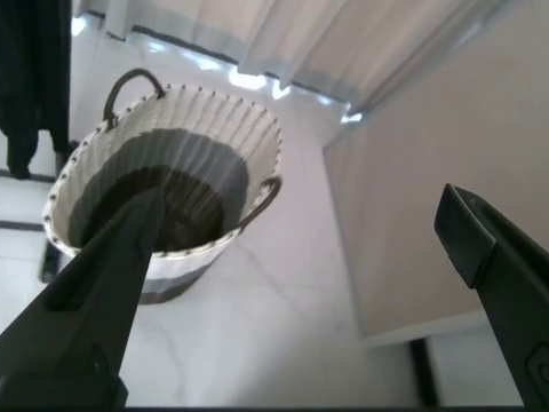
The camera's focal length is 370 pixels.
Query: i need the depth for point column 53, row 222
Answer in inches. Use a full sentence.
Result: Along the camera's viewing axis, point column 53, row 222 is 22.4 in out.
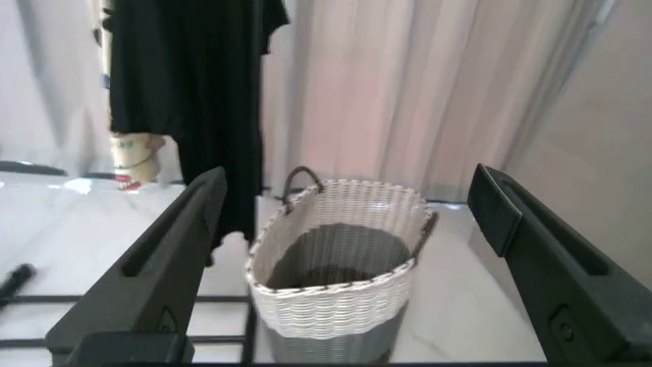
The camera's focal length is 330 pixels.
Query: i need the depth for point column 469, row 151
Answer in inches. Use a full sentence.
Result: Along the camera's viewing axis, point column 469, row 151 is 64.0 in out.
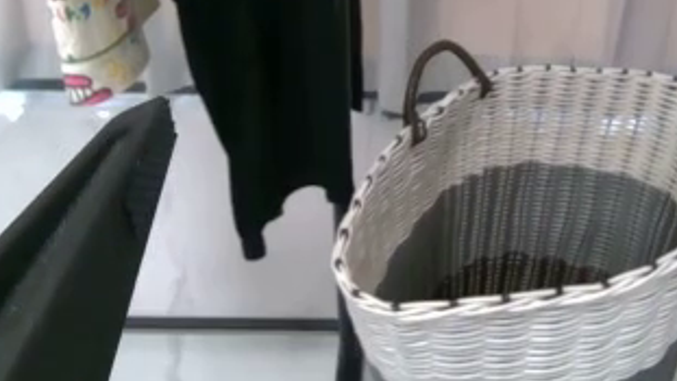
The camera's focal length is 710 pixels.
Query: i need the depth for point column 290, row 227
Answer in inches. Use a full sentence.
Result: Along the camera's viewing axis, point column 290, row 227 is 51.0 in out.
